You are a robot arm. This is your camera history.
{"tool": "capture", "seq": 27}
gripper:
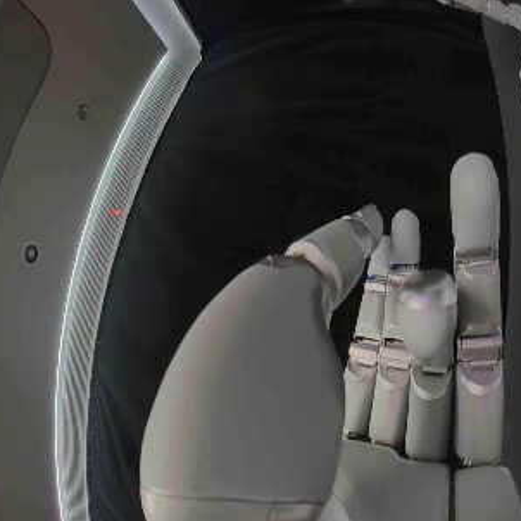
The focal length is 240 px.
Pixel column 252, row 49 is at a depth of four feet.
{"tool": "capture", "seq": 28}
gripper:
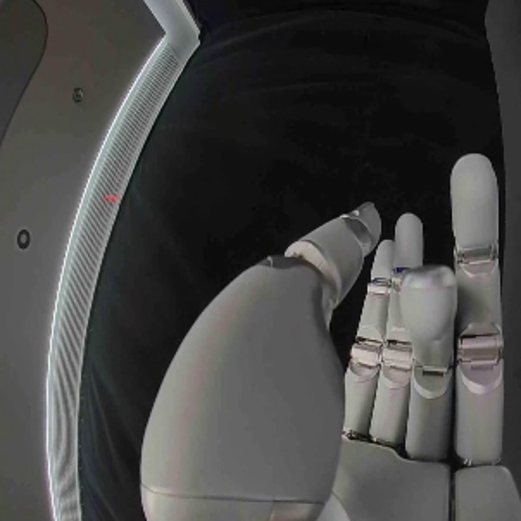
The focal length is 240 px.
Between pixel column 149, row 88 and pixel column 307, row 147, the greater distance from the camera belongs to pixel column 149, row 88.
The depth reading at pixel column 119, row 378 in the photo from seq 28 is three feet.
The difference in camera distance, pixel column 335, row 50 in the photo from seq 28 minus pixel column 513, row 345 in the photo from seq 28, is two feet.
